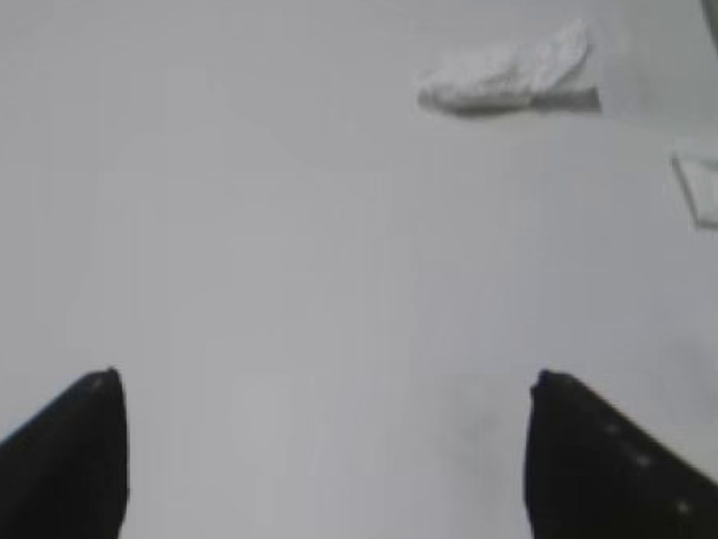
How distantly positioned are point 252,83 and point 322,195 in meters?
0.089

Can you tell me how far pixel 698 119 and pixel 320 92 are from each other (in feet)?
0.696

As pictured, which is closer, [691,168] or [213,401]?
[213,401]

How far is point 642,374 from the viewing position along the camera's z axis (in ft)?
1.218

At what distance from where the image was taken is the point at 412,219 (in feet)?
1.334

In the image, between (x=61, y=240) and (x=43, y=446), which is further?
(x=61, y=240)

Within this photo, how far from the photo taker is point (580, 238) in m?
0.406

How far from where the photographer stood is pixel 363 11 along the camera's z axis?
0.478 metres

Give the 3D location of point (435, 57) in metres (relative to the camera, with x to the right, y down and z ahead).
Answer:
(0.046, -0.127, 0.463)

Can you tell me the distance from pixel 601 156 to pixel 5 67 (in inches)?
13.52

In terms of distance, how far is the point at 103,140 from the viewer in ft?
1.375

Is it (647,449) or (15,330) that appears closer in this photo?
(647,449)

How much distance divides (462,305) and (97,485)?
29.2 centimetres

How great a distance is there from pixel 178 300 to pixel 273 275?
0.048 metres

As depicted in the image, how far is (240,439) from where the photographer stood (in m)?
0.345

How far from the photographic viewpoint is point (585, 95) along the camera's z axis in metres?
0.453

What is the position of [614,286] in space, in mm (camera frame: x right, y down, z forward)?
(125, 8, 394)

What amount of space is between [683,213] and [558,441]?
0.344m

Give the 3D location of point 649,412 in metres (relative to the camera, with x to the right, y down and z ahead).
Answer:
(0.129, 0.064, 0.363)

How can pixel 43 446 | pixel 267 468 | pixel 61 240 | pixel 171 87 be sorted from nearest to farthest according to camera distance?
pixel 43 446, pixel 267 468, pixel 61 240, pixel 171 87

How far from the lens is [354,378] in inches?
14.25

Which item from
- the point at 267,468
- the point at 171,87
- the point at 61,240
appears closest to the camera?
the point at 267,468

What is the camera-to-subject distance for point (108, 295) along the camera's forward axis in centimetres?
37.5
